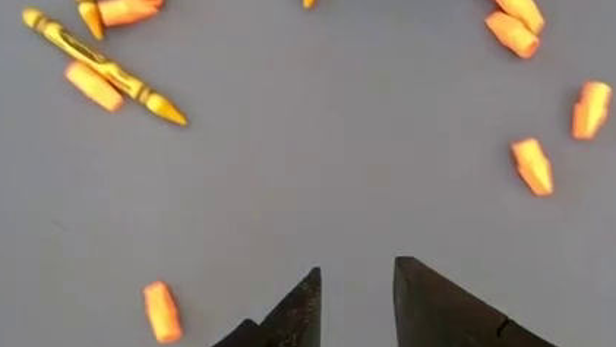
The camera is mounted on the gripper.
The point at (34, 261) sits 8.3 inches from the camera.
From the point at (496, 183) to the point at (267, 138) it is 4.2 inches.
The direct distance between the point at (572, 139) and the point at (34, 261) works out to 10.0 inches.
